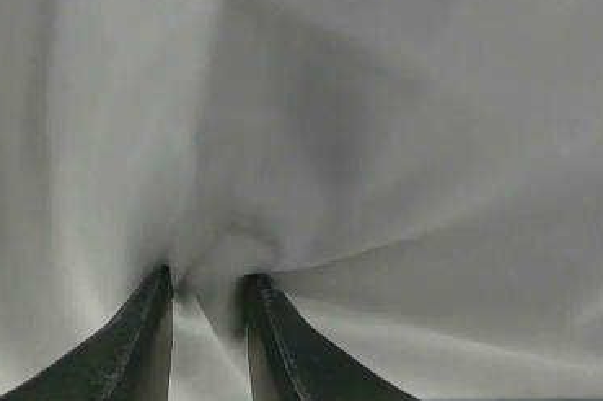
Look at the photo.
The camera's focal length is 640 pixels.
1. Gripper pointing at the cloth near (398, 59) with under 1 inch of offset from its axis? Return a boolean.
false
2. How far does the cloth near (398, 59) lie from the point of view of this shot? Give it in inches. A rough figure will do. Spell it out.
five inches
